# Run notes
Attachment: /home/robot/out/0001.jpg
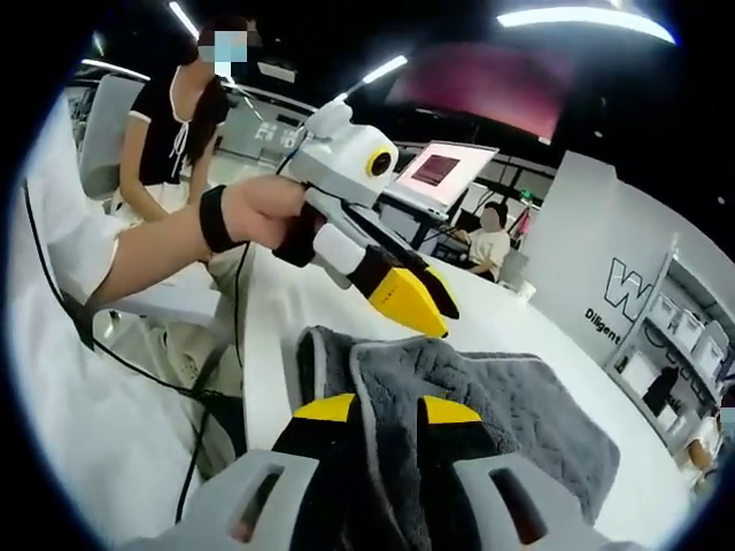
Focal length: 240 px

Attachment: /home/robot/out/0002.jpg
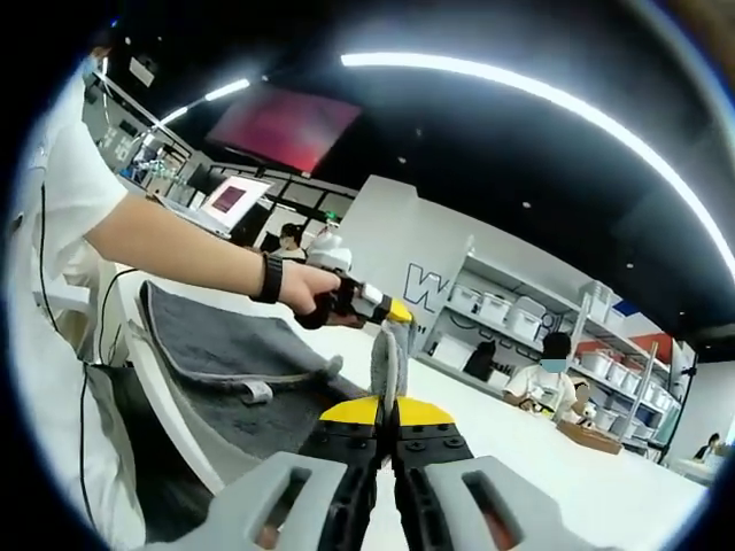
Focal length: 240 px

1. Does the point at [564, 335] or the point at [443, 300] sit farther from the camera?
The point at [443, 300].
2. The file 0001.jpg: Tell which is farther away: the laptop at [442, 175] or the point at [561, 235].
The point at [561, 235].
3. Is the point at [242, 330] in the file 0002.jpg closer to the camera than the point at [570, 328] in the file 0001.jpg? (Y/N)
Y.
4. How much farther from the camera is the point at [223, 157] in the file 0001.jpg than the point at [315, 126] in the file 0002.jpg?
3.66 metres.
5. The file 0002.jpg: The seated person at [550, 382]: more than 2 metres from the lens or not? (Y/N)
N.
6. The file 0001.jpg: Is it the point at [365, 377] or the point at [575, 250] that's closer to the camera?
The point at [365, 377].
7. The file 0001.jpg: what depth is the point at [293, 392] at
Roughly 0.13 metres.
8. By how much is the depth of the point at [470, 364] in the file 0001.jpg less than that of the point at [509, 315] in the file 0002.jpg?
1.95 metres.
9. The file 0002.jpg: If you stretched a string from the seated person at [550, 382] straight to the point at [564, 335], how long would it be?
Roughly 0.34 metres.
